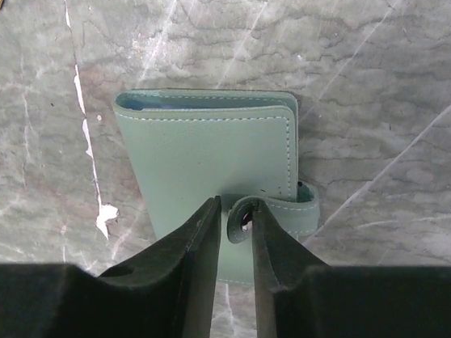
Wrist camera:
Q: Along the direction of approach, how far does the wallet at <210, 138> lie ahead of the tips? [centimetres]
A: 1.2 centimeters
Q: Sideways move to line up with the wallet at <210, 138>, please. [centimetres]
A: 0.9 centimeters to the left
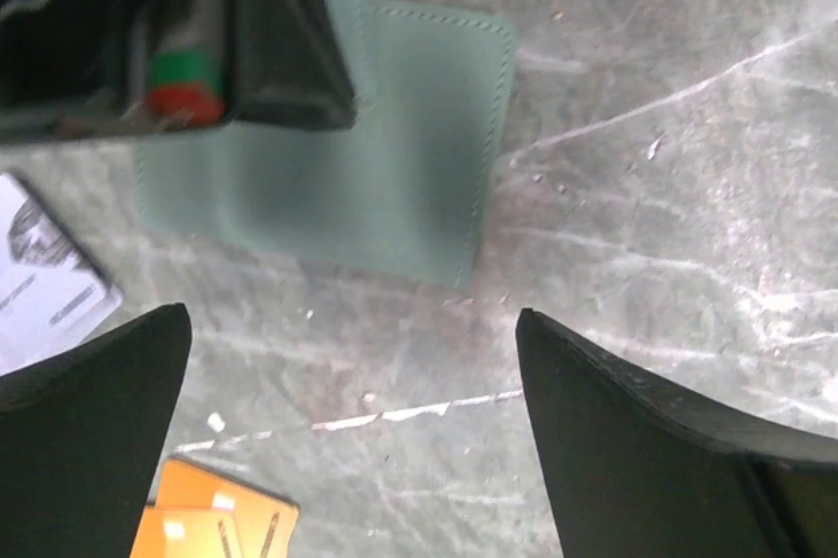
Q: Along the direction of approach, how far does the wallet at <362, 197> lie ahead of the tips? [centimetres]
A: 4.7 centimeters
Q: Sideways move to line up with the orange-gold card at <193, 487>, please. [centimetres]
A: 6.5 centimeters to the left
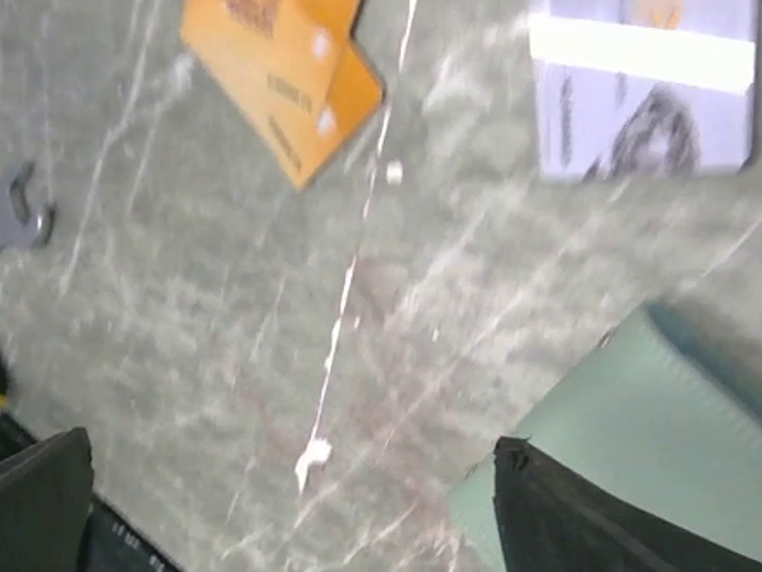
Q: Along the direction of approach, how far does the silvery-white card at <645, 9> lie ahead of the tips? [centimetres]
A: 12.1 centimeters
Q: Sideways move to line up with the wallet at <655, 419>, please. [centimetres]
A: 10.3 centimeters to the right
